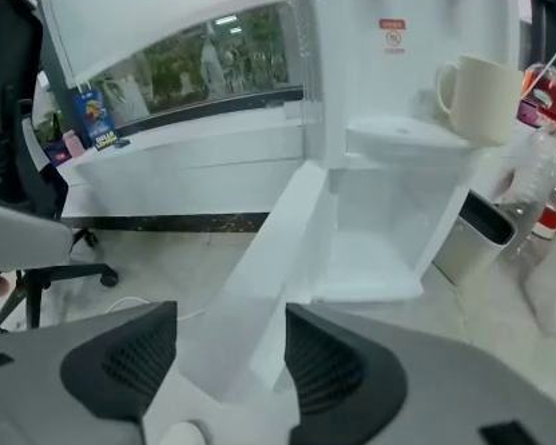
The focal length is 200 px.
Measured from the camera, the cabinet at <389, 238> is 0.59 metres away.
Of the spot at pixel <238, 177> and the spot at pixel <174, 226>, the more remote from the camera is the spot at pixel <174, 226>.
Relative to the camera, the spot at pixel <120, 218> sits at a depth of 0.76 metres.
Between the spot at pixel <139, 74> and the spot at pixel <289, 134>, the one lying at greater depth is the spot at pixel <139, 74>.
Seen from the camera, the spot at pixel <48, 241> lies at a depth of 0.06 metres.
